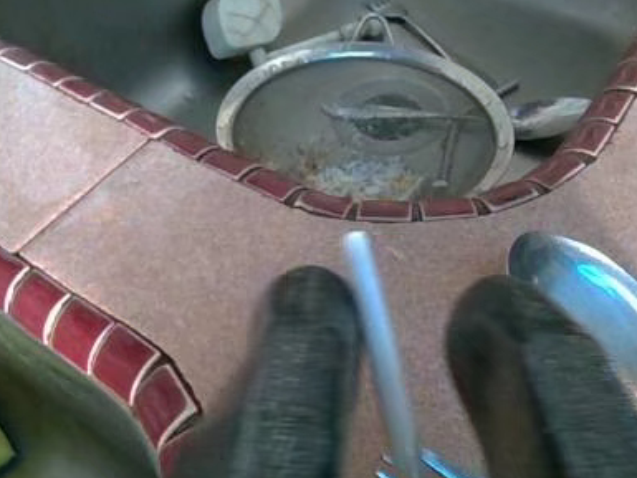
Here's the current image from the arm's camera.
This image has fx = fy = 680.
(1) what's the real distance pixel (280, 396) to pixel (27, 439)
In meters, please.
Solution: About 0.32 m, straight-line.
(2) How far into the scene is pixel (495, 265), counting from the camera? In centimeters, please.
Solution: Maybe 20 cm.
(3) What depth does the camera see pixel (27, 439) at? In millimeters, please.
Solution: The camera is 342 mm from pixel (27, 439).
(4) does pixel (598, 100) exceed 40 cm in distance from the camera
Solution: No.
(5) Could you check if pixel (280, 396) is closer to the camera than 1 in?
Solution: No.
